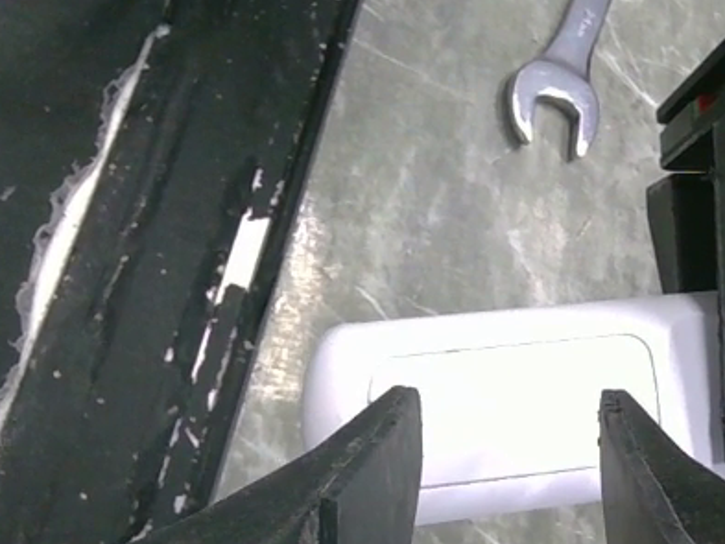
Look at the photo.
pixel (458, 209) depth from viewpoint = 352 millimetres
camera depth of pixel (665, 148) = 201 millimetres
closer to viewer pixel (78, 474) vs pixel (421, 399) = pixel (421, 399)
